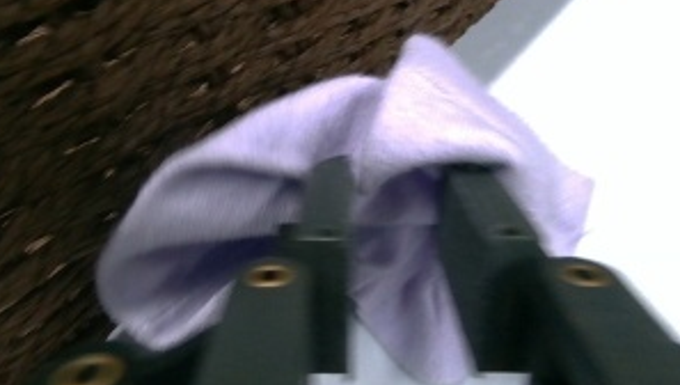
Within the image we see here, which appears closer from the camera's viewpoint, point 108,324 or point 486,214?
point 486,214

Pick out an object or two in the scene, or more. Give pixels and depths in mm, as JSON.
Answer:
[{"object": "lilac cloth", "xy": [236, 228], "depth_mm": 96}]

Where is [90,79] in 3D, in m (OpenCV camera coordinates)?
(-0.042, -0.019, 0.082)

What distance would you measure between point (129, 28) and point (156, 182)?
0.088 feet

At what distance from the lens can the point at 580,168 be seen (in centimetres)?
17.8

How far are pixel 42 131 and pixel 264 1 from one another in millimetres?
50

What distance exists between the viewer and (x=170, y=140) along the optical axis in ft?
0.327

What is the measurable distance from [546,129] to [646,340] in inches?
5.58

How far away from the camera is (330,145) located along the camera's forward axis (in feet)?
0.339

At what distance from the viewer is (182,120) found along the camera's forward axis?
0.105 metres

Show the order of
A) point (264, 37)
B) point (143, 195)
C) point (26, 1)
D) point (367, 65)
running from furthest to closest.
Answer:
point (367, 65) > point (264, 37) > point (143, 195) > point (26, 1)

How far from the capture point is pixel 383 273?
0.124 m

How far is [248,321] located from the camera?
62mm

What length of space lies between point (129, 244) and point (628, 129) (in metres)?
0.183

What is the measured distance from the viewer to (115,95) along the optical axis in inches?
3.46

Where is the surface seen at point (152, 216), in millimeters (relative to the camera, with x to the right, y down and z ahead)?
(-34, 4, 90)

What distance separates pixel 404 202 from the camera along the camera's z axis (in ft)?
0.355

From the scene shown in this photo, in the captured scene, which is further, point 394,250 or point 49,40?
point 394,250
